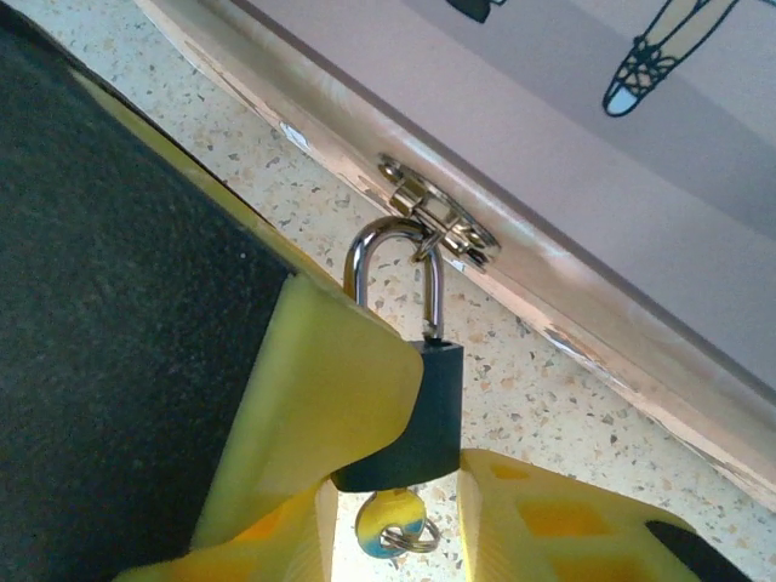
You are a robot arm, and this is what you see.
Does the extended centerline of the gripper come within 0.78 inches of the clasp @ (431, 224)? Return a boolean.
false

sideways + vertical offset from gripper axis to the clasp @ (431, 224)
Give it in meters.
right by 0.006, up by 0.044

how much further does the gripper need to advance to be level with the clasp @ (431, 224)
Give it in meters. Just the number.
0.019

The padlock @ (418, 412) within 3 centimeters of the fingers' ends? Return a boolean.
true

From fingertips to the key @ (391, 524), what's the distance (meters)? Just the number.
0.011

